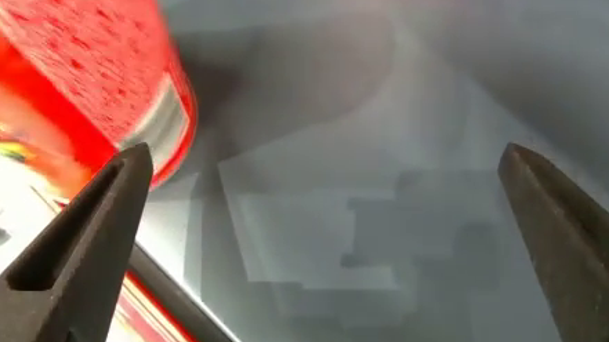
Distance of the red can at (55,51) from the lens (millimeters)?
89mm.
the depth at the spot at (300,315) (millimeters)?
154mm.
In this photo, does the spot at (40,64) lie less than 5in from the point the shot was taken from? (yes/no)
Yes.
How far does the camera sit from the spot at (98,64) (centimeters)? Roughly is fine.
10cm.
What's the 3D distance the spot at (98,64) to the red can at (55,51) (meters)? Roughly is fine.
0.01m.
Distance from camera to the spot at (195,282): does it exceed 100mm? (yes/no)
Yes.
